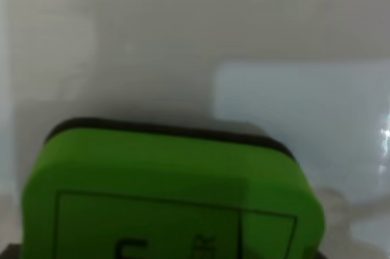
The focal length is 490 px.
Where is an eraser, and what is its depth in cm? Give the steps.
Location: (166, 246)
Edge pixels: (23, 226), (324, 226)
Span in the image = 324 - 23 = 301 px
Actual span ~ 5.8 cm
Distance = focal length * actual span / span in the image = 490 * 5.8 / 301 = 9.4 cm
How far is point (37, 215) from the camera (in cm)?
9.5
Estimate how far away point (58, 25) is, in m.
0.117
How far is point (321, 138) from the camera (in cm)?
12.9
